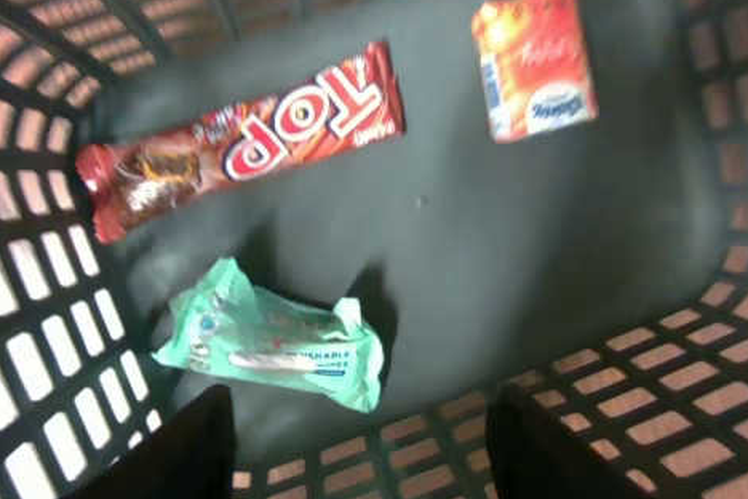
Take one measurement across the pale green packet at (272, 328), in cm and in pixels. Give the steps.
True size ~ 11.4 cm
Edge pixels: (172, 305), (382, 355)
Size in pixels = sqrt((382 - 172)**2 + (355 - 305)**2) = 216 px
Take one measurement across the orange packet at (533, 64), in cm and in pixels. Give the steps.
True size ~ 5.6 cm
Edge pixels: (482, 74), (585, 55)
Size in pixels = sqrt((585 - 482)**2 + (74 - 55)**2) = 105 px
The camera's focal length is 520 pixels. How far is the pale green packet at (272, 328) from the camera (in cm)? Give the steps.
Depth = focal length * true size / size in pixels = 520 * 11.4 / 216 = 27.4 cm
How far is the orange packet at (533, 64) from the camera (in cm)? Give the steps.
Depth = focal length * true size / size in pixels = 520 * 5.6 / 105 = 27.7 cm
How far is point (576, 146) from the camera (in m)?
0.312
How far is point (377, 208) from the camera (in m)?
0.303
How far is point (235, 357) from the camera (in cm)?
26.0
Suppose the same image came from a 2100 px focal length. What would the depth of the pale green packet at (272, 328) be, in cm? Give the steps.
Depth = focal length * true size / size in pixels = 2100 * 11.4 / 216 = 110.8 cm
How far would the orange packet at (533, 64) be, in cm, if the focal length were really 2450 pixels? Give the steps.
Depth = focal length * true size / size in pixels = 2450 * 5.6 / 105 = 130.7 cm
